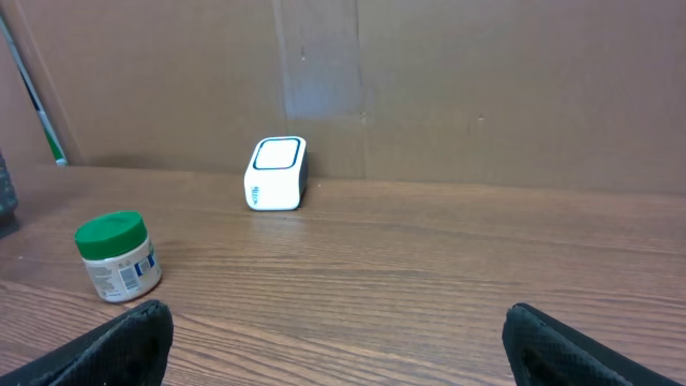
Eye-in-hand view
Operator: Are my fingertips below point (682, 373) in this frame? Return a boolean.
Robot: false
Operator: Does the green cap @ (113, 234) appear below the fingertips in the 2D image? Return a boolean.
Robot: false
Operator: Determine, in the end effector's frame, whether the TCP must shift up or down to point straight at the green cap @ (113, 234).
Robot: down
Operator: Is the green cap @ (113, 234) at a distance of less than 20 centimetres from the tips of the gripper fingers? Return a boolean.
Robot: false
